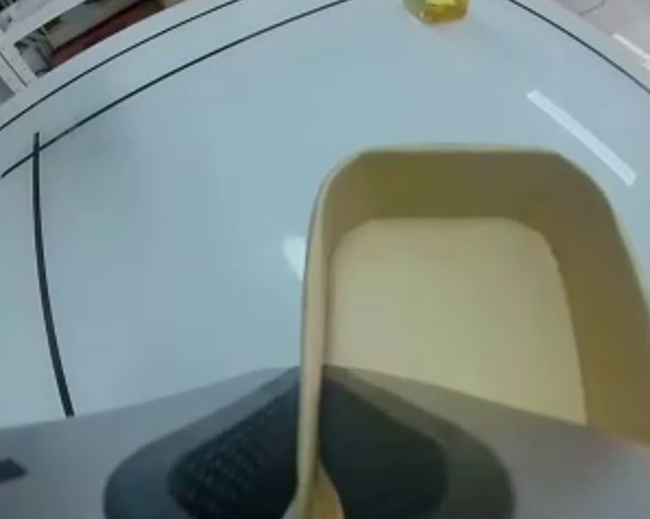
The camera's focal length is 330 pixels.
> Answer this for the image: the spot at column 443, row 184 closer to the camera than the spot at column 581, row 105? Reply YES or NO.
YES
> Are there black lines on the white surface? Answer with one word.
Yes
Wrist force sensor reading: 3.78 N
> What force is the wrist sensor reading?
The wrist force sensor reads 3.78 N.
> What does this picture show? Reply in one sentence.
A robot gripper is at a cream-coloured open container on a shiny white table.
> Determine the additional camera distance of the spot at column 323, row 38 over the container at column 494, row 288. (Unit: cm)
~7.9 cm
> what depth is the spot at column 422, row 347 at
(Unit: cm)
~13.6 cm
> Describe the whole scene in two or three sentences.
A cream-coloured tray with raised sides sits on a glossy white surface marked with black lines, with the dark gripper at its near edge. A yellow object is partly visible at the top of the view. Part of the surrounding room shows in the upper corners.
